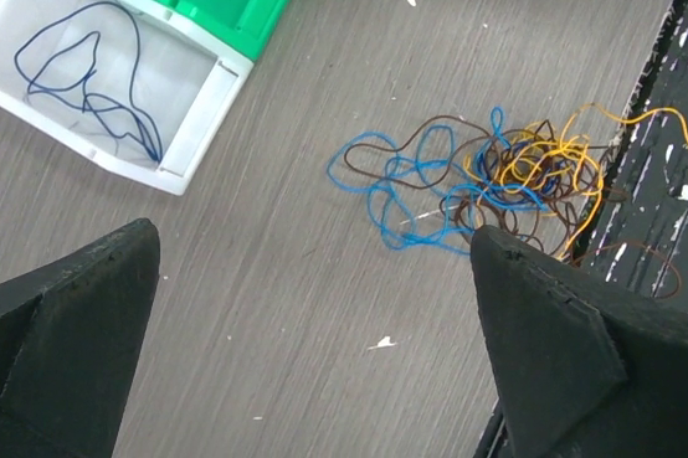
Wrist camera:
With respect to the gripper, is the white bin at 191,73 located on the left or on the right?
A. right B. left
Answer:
B. left
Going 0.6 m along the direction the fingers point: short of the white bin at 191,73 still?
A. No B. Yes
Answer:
A. No
